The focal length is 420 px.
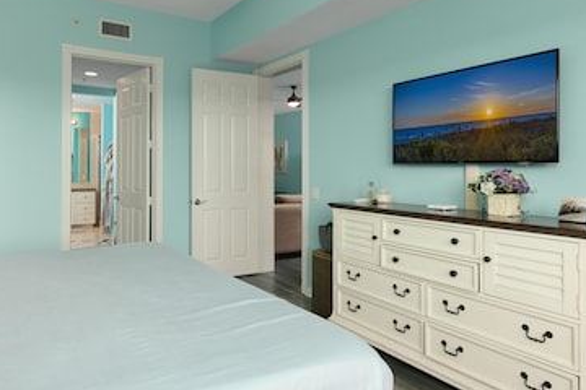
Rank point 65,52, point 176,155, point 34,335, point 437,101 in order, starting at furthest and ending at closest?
1. point 176,155
2. point 65,52
3. point 437,101
4. point 34,335

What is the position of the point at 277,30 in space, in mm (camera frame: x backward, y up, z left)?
(-3463, 1404, 154)

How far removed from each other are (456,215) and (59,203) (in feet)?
10.5

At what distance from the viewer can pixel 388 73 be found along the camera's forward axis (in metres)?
3.30

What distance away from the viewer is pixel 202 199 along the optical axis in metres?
4.27

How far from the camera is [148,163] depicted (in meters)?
4.07

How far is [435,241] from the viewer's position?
8.32 ft

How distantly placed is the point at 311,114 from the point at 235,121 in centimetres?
96

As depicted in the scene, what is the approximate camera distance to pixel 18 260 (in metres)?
2.10

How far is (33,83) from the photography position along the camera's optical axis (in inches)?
132

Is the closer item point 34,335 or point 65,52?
point 34,335

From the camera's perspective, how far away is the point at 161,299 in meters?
1.58

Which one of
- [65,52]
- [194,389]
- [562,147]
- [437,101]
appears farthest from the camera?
[65,52]

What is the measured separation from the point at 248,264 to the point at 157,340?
3.42 metres

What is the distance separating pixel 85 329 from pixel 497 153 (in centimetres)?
239

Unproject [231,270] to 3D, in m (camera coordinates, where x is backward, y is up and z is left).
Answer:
(-4.52, -0.80, 0.70)

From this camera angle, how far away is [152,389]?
97cm

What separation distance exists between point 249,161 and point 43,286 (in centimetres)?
308

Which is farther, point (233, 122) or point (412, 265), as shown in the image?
point (233, 122)

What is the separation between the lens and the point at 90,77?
5483mm

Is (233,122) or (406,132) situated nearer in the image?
(406,132)

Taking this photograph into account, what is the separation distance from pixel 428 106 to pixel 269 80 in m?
2.18

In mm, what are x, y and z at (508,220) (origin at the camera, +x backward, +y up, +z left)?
(-2316, -112, -1045)
